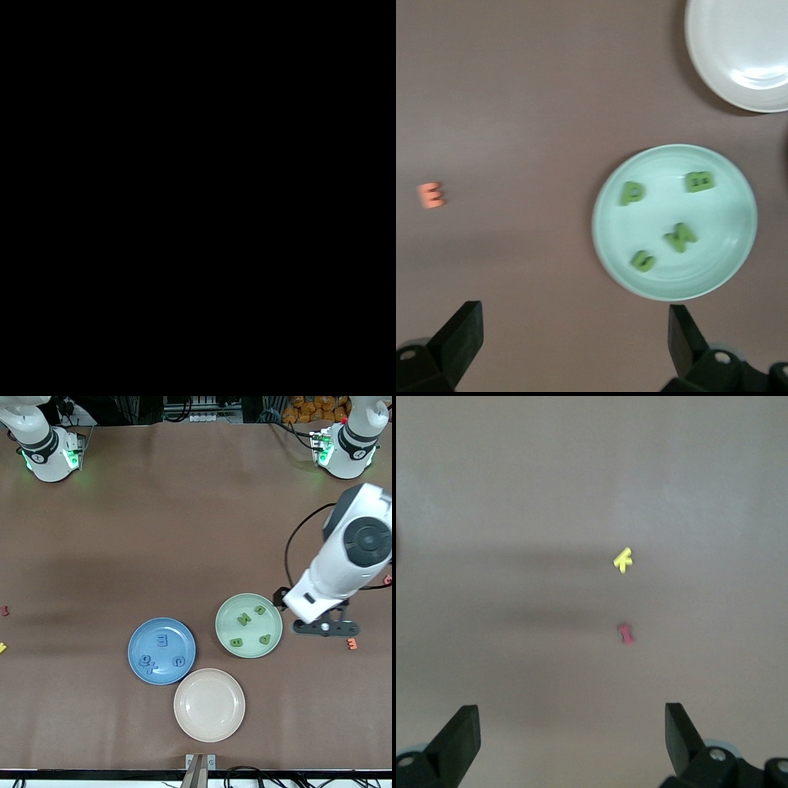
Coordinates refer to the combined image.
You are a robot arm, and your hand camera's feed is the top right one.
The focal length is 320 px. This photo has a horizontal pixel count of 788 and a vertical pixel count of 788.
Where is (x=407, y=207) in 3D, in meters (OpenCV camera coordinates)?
(-0.245, 0.015, 0.420)

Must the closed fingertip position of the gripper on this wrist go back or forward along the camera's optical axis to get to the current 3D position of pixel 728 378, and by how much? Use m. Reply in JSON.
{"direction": "back", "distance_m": 0.070}

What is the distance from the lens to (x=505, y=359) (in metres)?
0.452

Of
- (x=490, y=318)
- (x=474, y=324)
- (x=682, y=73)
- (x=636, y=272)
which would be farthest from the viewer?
(x=490, y=318)

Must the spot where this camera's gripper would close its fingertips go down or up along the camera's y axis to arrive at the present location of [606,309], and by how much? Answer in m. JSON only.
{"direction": "down", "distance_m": 0.093}

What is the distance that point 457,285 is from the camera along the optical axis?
0.435m

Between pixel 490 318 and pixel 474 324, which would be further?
pixel 490 318

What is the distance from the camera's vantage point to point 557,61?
38.4 cm

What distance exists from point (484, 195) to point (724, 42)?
35.0cm

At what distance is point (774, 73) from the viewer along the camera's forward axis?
1.231 feet

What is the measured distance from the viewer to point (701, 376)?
93 millimetres

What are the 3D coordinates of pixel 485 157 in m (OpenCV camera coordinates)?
(-0.136, -0.048, 0.406)

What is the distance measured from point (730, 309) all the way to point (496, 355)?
1.104 feet

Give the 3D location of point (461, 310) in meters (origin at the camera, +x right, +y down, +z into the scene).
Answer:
(-0.057, 0.050, 0.137)

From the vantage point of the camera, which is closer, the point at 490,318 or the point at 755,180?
the point at 755,180

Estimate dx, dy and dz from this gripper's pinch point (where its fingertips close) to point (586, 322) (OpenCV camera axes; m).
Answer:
(0.001, 0.113, 0.275)

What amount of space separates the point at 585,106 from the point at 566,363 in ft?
1.169

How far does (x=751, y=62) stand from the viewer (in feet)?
1.229

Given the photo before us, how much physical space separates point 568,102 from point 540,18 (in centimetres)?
10.3

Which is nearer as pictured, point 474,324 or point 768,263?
point 474,324

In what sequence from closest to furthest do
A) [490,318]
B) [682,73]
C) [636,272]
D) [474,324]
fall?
[474,324], [682,73], [636,272], [490,318]

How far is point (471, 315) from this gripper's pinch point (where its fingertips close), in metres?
0.053

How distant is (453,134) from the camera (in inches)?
15.83

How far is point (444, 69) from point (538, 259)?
0.873 ft

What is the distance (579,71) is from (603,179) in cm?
13.5

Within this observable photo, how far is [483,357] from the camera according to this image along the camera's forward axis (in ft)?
1.486

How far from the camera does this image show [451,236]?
1.392 feet
